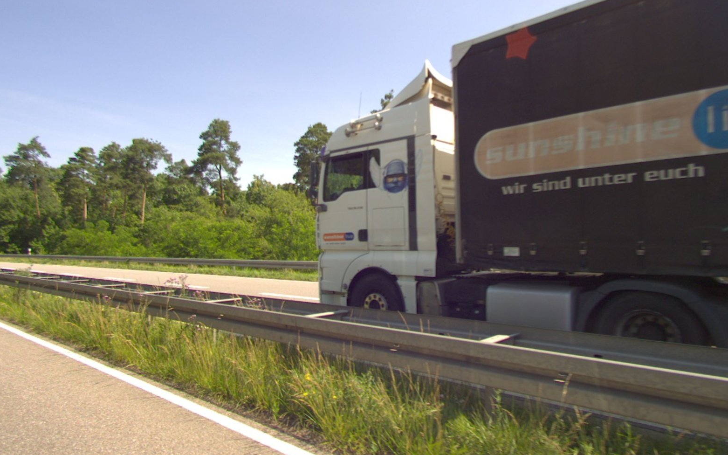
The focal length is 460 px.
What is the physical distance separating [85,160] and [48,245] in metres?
15.3

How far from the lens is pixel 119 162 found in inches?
2821

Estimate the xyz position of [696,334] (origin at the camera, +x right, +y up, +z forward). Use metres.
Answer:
(3.13, -0.99, 4.37)

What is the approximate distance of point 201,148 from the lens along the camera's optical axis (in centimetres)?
5612

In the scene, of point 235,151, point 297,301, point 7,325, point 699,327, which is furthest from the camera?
point 235,151

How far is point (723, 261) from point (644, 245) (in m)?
0.63

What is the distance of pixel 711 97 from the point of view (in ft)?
14.1

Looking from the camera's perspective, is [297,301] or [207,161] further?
[207,161]

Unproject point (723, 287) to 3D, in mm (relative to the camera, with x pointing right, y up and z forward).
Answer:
(3749, -612, 4843)

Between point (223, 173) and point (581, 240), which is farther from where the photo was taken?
point (223, 173)

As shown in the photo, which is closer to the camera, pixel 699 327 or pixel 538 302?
pixel 699 327

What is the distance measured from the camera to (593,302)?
16.9 ft

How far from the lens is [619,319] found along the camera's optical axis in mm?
5345

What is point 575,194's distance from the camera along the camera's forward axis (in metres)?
5.15

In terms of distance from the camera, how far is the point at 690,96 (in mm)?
4400

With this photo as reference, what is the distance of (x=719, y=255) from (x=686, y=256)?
0.25 meters

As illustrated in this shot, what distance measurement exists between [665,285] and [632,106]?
197cm

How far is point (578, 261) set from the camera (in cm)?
507

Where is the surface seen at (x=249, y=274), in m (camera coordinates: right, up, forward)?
(-5.18, -2.06, 20.90)

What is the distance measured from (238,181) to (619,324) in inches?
2211

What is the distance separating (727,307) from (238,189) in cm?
5712

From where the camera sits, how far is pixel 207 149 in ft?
181

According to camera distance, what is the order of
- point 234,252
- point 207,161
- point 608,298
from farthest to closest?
point 207,161, point 234,252, point 608,298
